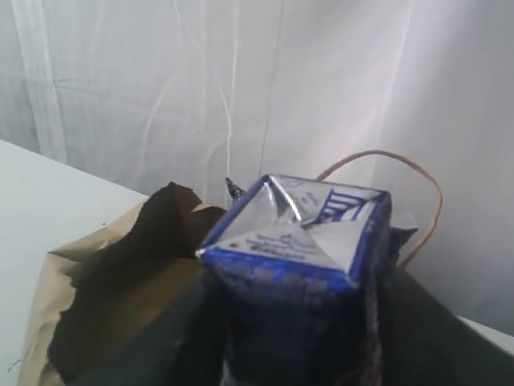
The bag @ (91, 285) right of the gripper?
No.

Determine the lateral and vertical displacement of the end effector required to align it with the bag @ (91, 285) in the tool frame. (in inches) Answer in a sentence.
To center the bag @ (91, 285) on the tool axis, the gripper moves 3.5 in to the left and 2.0 in down.

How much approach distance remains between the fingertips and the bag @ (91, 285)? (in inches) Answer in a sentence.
The fingertips would draw even with the bag @ (91, 285) after a forward move of 3.4 in.

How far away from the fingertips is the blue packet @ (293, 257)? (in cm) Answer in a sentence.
Measured from the fingertips, the blue packet @ (293, 257) is 2.3 cm away.

